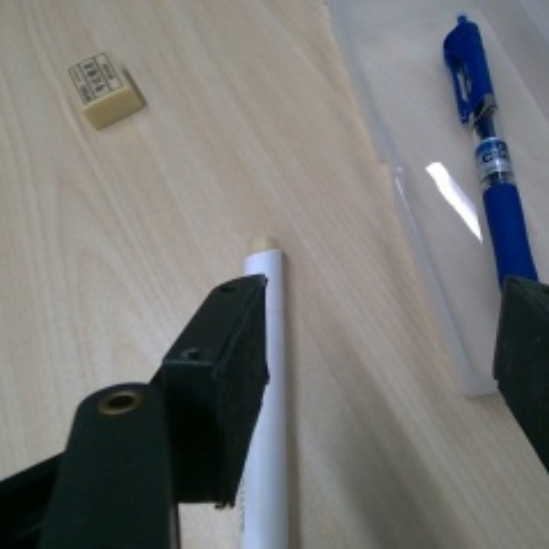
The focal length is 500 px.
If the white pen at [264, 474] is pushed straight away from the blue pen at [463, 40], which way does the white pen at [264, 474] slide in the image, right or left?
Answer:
left
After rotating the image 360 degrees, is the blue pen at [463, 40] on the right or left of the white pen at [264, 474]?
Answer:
right
